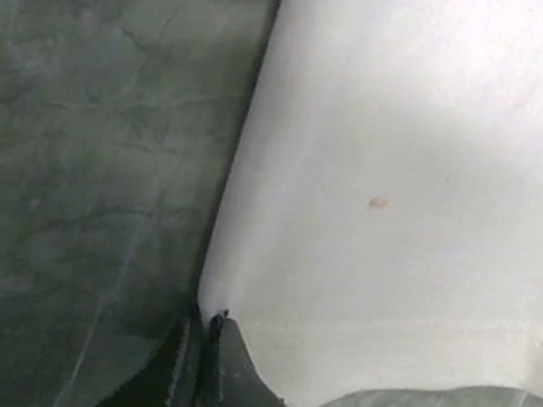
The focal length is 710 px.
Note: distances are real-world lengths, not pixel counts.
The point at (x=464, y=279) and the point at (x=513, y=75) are 5.0 centimetres apart.
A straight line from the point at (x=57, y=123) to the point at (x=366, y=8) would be 5.9 centimetres long.
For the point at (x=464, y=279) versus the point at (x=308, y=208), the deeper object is the point at (x=464, y=279).
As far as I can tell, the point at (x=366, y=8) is 13.1 centimetres from the camera.
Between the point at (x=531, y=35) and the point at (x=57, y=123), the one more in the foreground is the point at (x=57, y=123).
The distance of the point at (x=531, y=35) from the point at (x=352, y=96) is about 4.3 centimetres.
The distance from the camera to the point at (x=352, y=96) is 13.8 centimetres.
